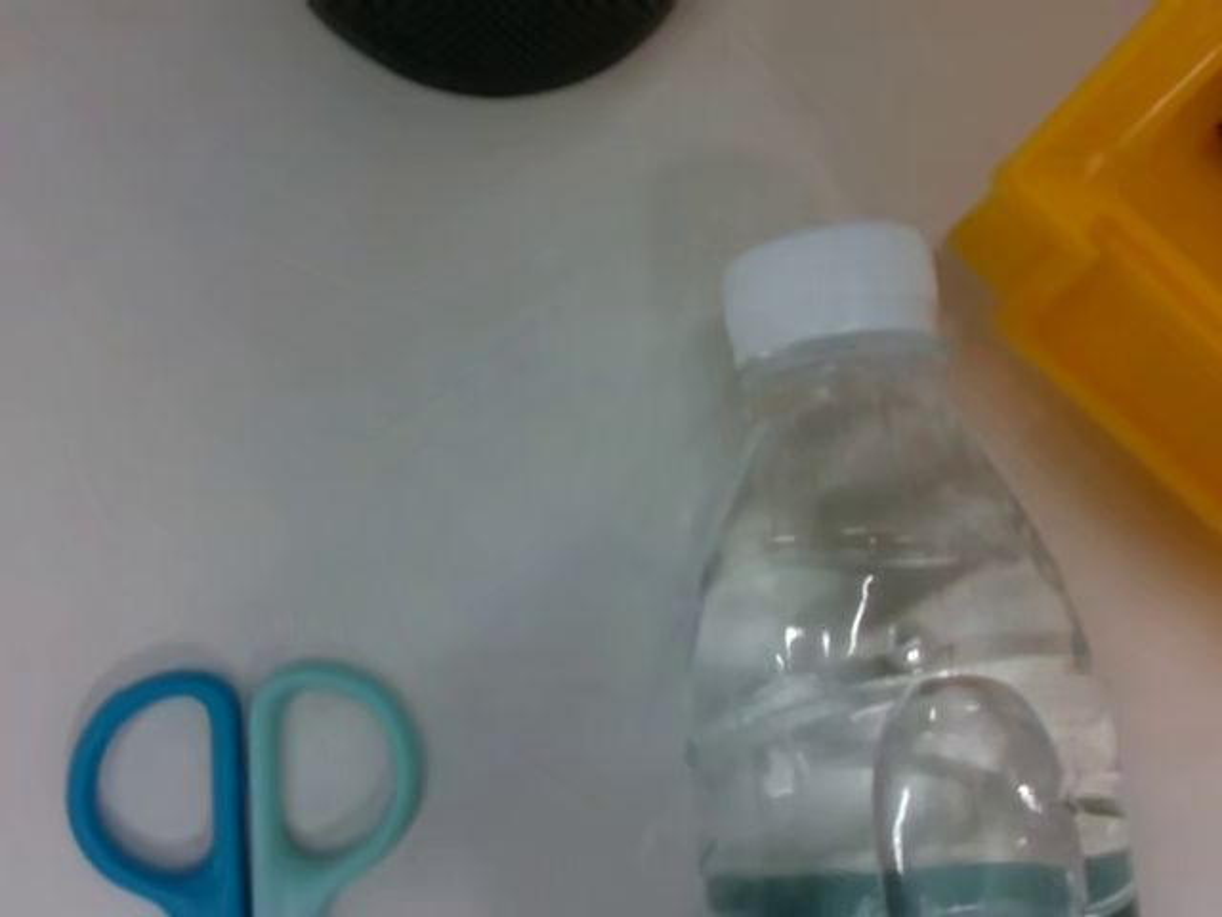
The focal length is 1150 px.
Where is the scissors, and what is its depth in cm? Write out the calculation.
Pixel: (287, 879)
Edge pixels: (67, 789), (419, 789)
Size in pixels = 419 - 67 = 352 px
Real size ≈ 5.4 cm
Distance = focal length · real size / size in pixels = 1150 · 5.4 / 352 = 17.6 cm
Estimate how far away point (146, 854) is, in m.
0.184
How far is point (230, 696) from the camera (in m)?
0.185
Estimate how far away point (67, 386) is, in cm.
19.3
